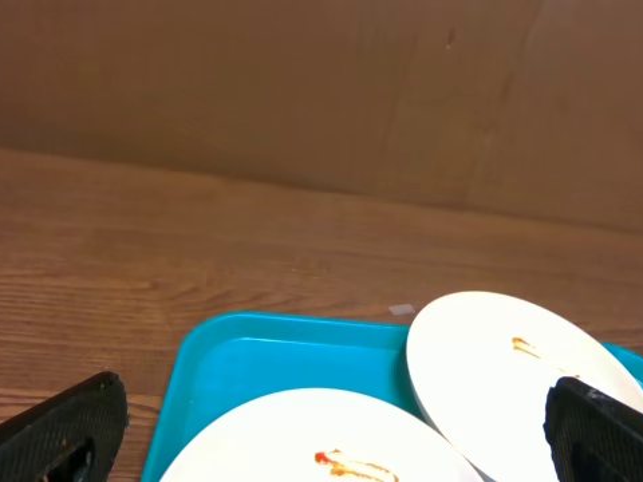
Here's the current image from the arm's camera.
Is it the spot at pixel (374, 363) or the spot at pixel (339, 170) that's closer to the camera? Tell me briefly. The closer one is the spot at pixel (374, 363).
Is it the spot at pixel (348, 260) or the spot at pixel (429, 370) that's closer to the camera? Tell me briefly. The closer one is the spot at pixel (429, 370).
Is it the spot at pixel (446, 255) or the spot at pixel (354, 461) that's closer to the camera? Tell me briefly. The closer one is the spot at pixel (354, 461).
How far does the camera sit from the spot at pixel (339, 405), in inches? Tell me briefly. It's 11.0 inches away.
I need the actual distance from the spot at pixel (339, 170) to the spot at pixel (446, 255), not the on-screen one. Give it in inches. Tell me briefly. It comes to 7.7 inches.
